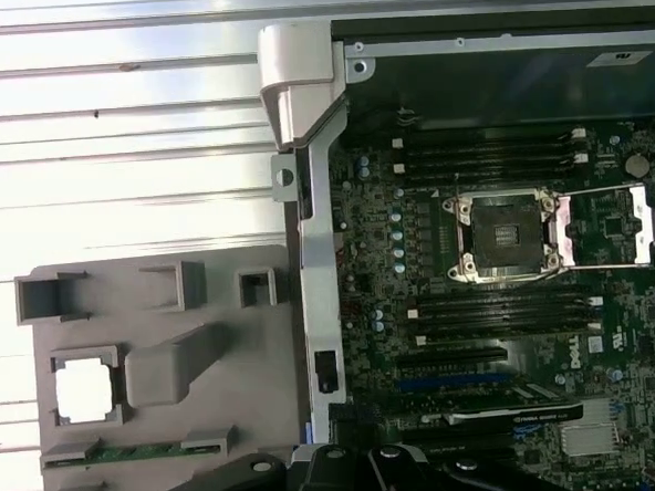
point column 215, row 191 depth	37.8 cm
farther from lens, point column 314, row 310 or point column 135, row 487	point column 135, row 487
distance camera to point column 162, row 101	38.1 cm
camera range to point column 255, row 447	35.8 cm
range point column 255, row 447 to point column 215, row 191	21.8 cm
